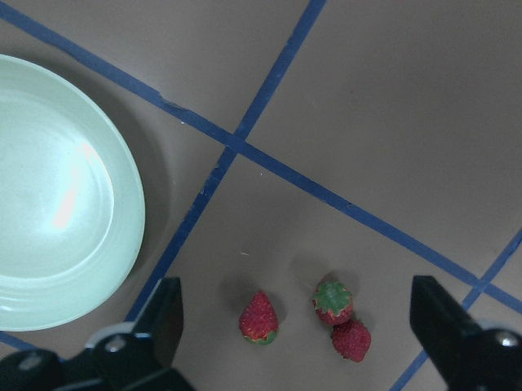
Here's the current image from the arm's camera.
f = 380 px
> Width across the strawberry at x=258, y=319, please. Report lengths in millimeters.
29
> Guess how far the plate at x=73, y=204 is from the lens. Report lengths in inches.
10.9
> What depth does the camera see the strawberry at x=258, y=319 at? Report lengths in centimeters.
29.3
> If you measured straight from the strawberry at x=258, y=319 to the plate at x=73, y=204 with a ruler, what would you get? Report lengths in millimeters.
161
